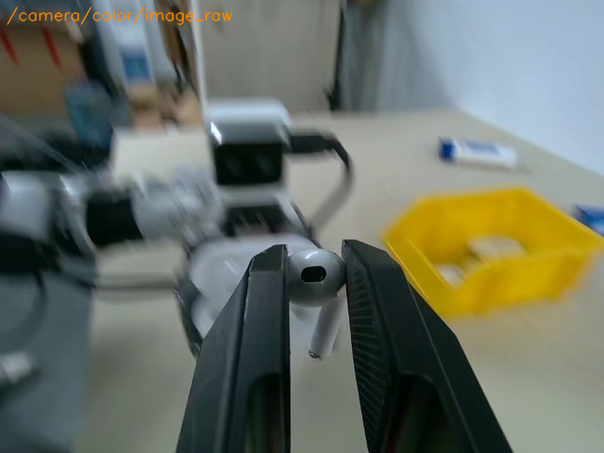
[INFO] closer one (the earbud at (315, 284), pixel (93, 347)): the earbud at (315, 284)
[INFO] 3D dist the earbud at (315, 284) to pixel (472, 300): 11.3 inches
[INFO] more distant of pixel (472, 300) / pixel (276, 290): pixel (472, 300)
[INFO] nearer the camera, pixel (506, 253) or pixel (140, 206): pixel (140, 206)
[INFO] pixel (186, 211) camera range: 11.7 inches
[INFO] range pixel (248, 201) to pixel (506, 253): 12.9 inches
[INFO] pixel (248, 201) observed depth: 9.3 inches
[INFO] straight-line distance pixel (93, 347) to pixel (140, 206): 5.2 inches
